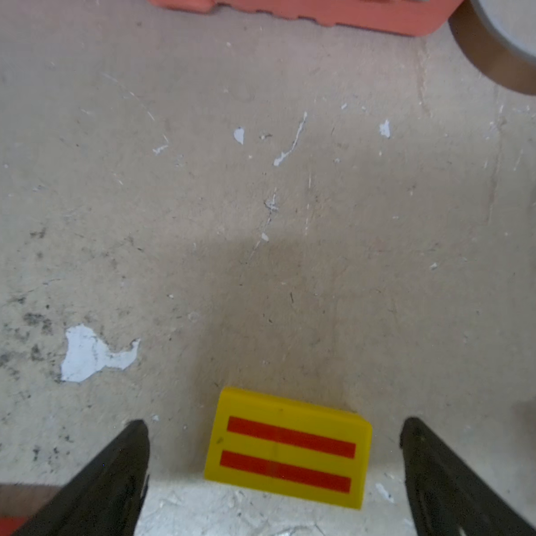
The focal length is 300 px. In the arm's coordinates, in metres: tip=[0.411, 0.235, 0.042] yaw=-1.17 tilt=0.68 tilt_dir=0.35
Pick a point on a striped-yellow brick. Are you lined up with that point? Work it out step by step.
Striped-yellow brick: at (288, 450)
Spot straight below the gripper: (267, 423)
Gap right in the picture ≈ 0.007 m
Gap up in the picture ≈ -0.009 m
Picture right, in the arm's axes = (cos(yaw), sin(yaw)) = (cos(-1.17), sin(-1.17)) = (0.390, -0.921)
Picture up, in the arm's axes = (-sin(yaw), cos(yaw)) = (0.921, 0.390)
Move = gap right × picture right + gap up × picture up = 0.007 × (0.390, -0.921) + (-0.009) × (0.921, 0.390) = (-0.006, -0.010) m
Goal = tip + move = (0.411, 0.235) + (-0.006, -0.010) = (0.405, 0.225) m
Length of the move = √((-0.006)² + (-0.010)²) = 0.012 m
Lined up (within 0.02 m)? 0.012 < 0.02, so yes
